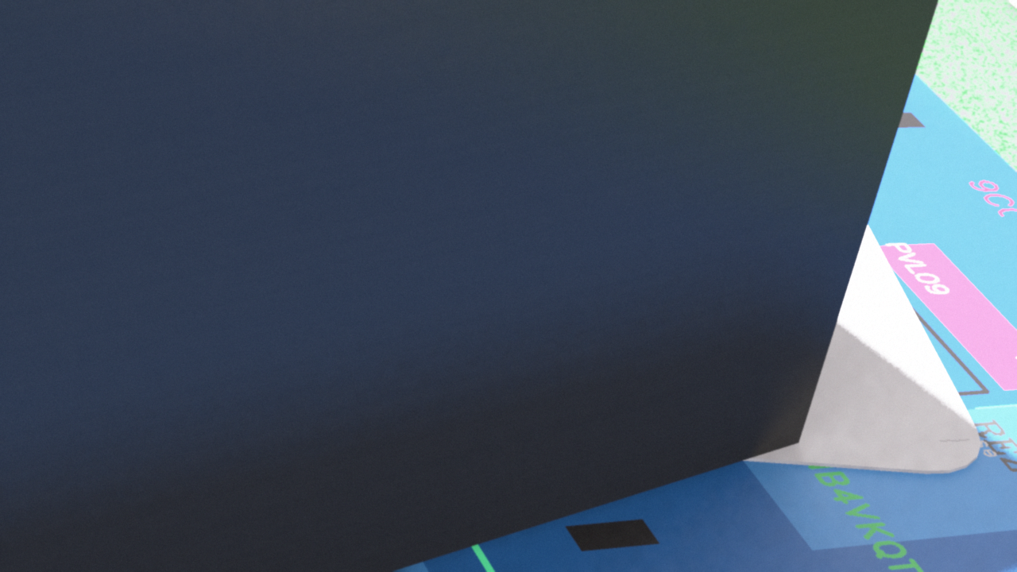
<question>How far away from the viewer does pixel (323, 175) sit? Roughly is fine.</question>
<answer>44 cm</answer>
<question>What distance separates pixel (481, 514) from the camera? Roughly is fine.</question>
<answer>51 cm</answer>
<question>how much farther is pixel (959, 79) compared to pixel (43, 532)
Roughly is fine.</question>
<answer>214 cm</answer>
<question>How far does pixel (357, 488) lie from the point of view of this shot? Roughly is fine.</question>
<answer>48 cm</answer>
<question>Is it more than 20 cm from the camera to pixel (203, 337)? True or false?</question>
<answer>true</answer>
